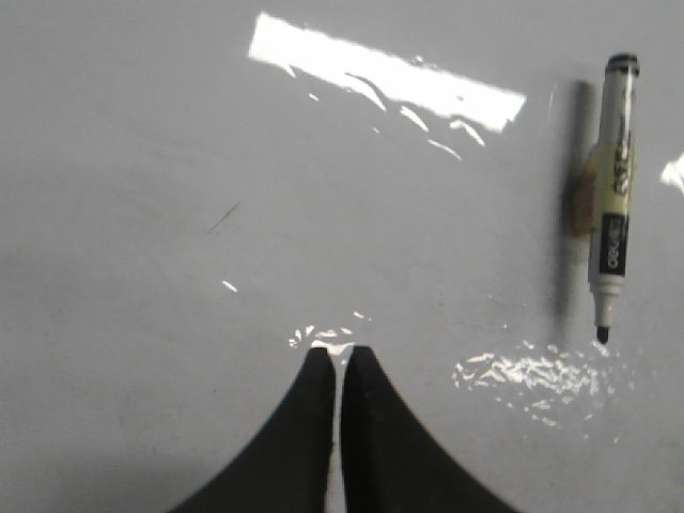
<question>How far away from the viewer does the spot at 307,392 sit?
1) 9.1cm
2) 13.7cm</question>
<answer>1)</answer>
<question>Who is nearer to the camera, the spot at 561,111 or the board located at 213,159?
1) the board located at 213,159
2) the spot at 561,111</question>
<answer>1)</answer>
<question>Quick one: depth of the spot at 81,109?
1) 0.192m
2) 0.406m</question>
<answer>1)</answer>
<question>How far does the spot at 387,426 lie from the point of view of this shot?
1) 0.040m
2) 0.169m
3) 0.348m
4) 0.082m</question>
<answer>4)</answer>
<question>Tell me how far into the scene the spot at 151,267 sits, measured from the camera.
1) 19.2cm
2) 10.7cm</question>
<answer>1)</answer>
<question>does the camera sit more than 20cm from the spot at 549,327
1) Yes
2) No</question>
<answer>1)</answer>
